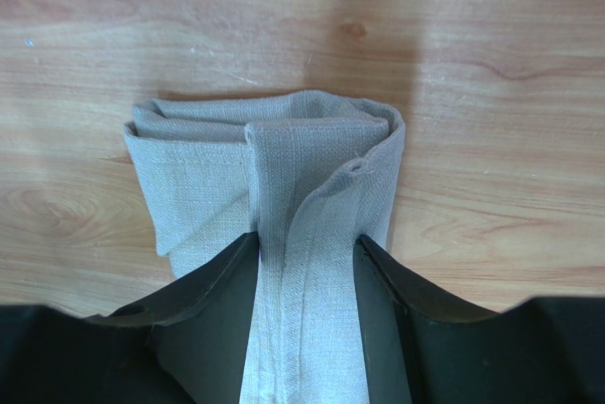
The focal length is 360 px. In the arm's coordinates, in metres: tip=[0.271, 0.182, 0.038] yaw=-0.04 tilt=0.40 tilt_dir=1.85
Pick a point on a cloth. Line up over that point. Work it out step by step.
Cloth: at (276, 166)
Going straight down, the gripper lands at: (305, 236)
Error right in the picture ≈ -0.011 m
Error up in the picture ≈ 0.031 m
Picture right, in the arm's axes = (cos(yaw), sin(yaw)) = (cos(-0.04), sin(-0.04)) = (0.999, -0.040)
Picture up, in the arm's axes = (-sin(yaw), cos(yaw)) = (0.040, 0.999)
Move = error right × picture right + error up × picture up = -0.011 × (0.999, -0.040) + 0.031 × (0.040, 0.999) = (-0.010, 0.031) m
Target = tip + move = (0.271, 0.182) + (-0.010, 0.031) = (0.261, 0.213) m
Distance to move = √((-0.010)² + 0.031²) = 0.033 m
Already lined up (within 0.02 m)? 0.033 ≥ 0.02, so no
